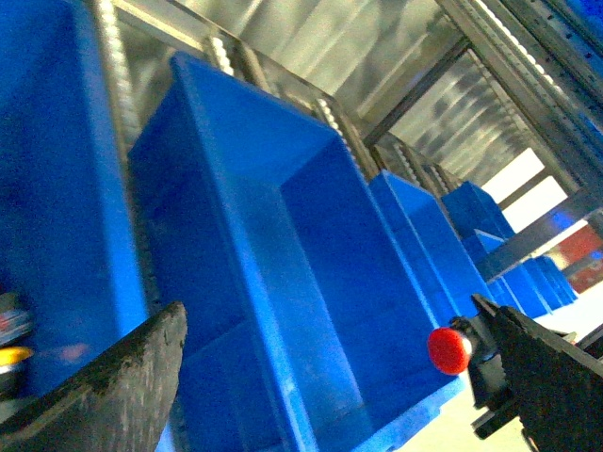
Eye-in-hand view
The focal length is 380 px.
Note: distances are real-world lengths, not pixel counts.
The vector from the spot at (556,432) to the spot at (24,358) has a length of 35.2cm.
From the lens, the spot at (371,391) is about 58.9cm away.
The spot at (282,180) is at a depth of 74.4cm.
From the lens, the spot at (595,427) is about 6.9cm away.
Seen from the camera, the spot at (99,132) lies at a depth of 27.6cm.
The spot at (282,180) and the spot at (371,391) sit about 41.2cm from each other.
